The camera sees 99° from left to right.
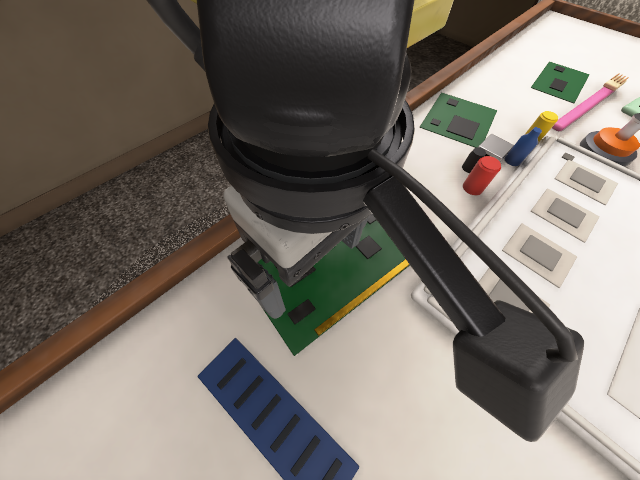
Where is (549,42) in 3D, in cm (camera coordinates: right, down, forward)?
(66.3, -57.0, 78.8)

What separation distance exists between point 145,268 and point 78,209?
1.775 ft

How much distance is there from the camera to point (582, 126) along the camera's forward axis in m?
0.591

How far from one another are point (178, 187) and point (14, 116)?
24.46 inches

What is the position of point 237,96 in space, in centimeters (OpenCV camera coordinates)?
(-1.9, -3.2, 6.2)

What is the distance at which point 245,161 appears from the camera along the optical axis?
0.085 meters

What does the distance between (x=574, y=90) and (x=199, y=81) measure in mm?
1607

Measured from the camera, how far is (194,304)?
375 millimetres

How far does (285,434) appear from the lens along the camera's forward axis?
0.976ft

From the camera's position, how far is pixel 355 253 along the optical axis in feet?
1.368

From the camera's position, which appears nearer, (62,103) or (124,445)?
(124,445)

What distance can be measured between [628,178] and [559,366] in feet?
2.203

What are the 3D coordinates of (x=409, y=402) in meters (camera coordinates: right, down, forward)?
(0.105, 0.190, 0.320)

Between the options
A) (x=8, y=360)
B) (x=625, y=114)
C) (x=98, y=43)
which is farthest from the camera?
(x=98, y=43)

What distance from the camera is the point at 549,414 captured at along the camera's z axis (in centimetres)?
6.8

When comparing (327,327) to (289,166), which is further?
(327,327)

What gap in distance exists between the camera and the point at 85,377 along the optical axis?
0.327 m

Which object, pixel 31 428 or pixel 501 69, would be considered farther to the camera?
pixel 501 69

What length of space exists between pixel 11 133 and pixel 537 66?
185.0cm

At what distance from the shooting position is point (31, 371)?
1.008 ft

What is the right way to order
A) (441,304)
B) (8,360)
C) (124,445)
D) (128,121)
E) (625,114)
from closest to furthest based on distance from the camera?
(441,304) → (124,445) → (625,114) → (8,360) → (128,121)

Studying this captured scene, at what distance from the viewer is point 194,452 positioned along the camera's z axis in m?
0.292

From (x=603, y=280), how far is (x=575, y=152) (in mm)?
279
